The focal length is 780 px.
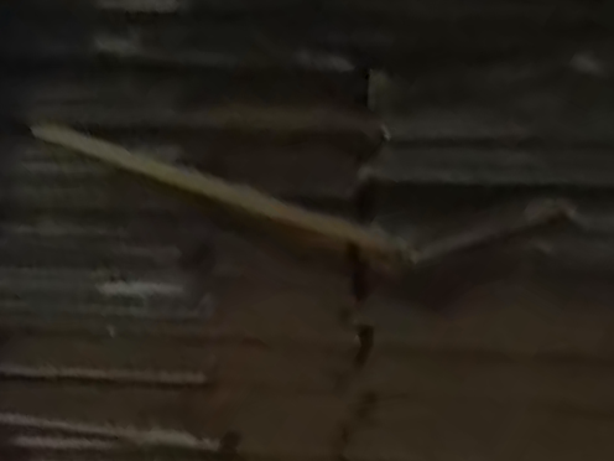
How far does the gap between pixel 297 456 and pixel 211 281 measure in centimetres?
11.0

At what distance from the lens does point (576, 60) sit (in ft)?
1.09

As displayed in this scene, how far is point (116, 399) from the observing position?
39.2 cm

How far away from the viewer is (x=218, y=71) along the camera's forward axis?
13.26 inches

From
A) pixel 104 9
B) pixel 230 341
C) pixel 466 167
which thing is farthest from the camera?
pixel 230 341

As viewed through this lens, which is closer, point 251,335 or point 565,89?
point 565,89

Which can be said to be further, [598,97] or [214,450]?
[214,450]

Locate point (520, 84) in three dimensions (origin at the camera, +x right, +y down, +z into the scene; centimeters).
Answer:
(8.8, -6.0, 33.9)

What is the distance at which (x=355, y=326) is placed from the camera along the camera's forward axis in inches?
15.53

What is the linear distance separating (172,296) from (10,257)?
0.08 meters

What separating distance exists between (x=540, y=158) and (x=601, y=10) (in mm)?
63

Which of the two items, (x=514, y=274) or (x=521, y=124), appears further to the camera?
(x=514, y=274)

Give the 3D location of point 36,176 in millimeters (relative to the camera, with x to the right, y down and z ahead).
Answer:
(-125, -25, 352)

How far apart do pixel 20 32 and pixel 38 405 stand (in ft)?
0.62

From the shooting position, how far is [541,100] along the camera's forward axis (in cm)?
34.1

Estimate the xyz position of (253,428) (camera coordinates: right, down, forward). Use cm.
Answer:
(-2.9, 10.5, 40.7)

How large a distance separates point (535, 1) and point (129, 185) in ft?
0.62

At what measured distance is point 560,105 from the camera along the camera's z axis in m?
0.34

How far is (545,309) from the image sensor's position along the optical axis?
385 millimetres

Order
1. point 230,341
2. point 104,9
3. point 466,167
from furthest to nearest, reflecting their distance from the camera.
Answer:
point 230,341 > point 466,167 > point 104,9

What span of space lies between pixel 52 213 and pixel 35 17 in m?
0.09

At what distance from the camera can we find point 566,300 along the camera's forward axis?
0.38 meters

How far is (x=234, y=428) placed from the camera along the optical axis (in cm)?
40.6
